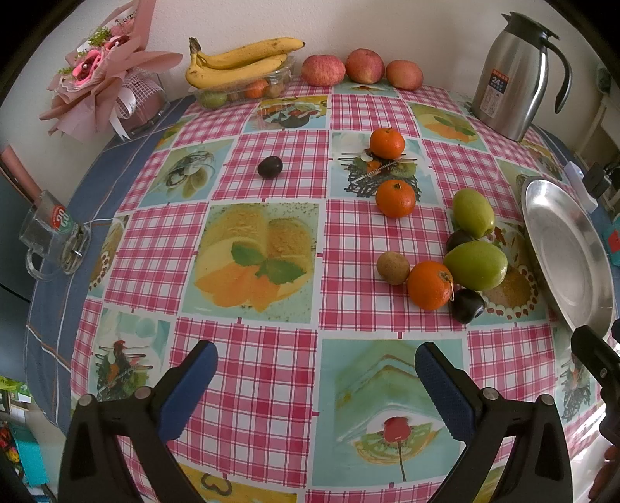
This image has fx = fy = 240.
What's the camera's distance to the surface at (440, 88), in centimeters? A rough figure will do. 35 cm
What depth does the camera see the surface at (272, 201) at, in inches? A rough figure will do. 9 in
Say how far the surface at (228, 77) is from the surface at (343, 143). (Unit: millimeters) 243 mm
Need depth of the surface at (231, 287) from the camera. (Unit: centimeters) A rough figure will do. 19 cm
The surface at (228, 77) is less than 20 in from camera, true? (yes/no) yes
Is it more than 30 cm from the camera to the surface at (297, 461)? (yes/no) no
